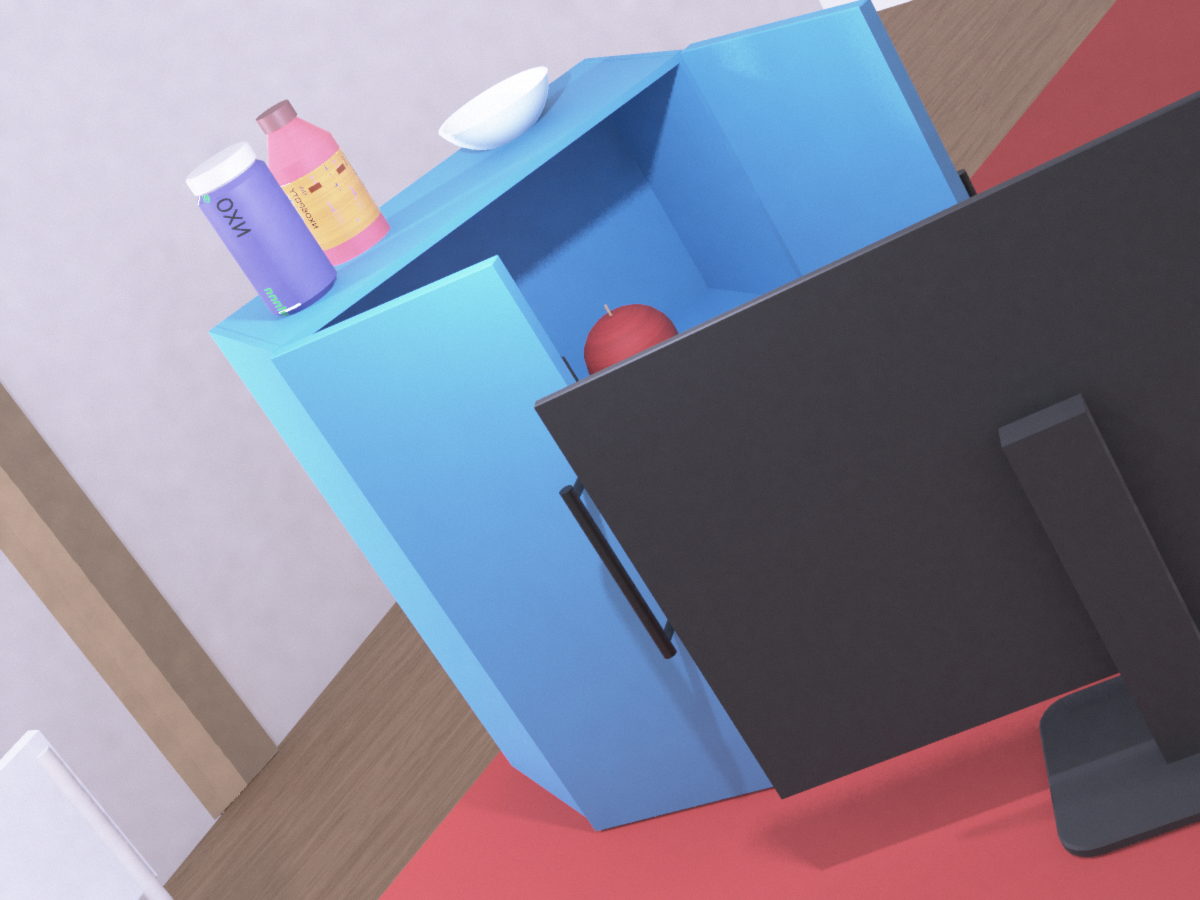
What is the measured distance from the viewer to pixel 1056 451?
118.1cm

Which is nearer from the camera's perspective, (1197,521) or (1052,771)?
(1197,521)

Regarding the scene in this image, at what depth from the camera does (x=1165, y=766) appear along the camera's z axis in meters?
1.283

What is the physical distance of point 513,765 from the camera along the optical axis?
1743 mm

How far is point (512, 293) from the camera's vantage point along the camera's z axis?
4.341 ft

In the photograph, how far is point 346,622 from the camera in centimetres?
452.1

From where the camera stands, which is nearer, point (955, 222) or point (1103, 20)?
point (955, 222)

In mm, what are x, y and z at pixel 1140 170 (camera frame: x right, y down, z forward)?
(316, -163, 1118)

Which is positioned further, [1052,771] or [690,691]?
[690,691]

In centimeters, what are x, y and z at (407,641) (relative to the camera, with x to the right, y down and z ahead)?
(-44.5, 44.3, 442.4)

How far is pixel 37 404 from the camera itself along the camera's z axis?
3989mm

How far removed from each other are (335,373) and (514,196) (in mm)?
344

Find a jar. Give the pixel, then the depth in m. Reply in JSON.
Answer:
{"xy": [262, 230], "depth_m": 1.437}

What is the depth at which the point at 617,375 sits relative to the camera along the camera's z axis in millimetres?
1214

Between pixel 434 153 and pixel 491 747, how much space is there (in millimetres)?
1803

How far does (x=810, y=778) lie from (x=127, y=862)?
5.585 ft

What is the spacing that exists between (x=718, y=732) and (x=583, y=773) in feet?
0.424

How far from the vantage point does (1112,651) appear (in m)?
1.246
